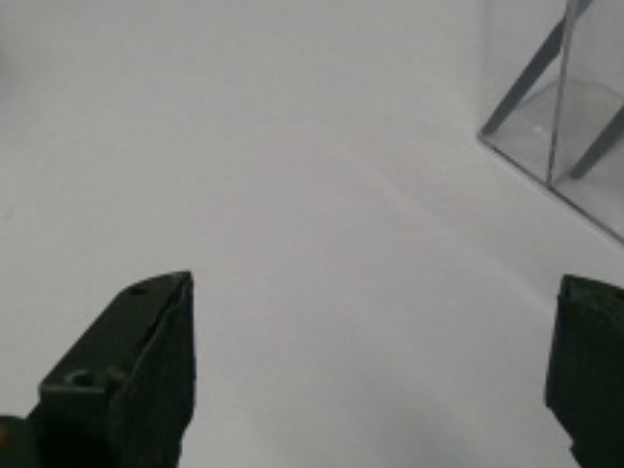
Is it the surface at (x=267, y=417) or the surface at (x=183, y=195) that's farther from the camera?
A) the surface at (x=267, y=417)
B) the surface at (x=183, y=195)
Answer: B)
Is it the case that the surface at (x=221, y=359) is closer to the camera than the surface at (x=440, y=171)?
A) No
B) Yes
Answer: B)
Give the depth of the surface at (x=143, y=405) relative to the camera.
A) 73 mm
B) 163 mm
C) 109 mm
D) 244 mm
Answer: A)
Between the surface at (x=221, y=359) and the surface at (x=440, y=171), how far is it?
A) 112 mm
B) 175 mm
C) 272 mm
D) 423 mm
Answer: A)
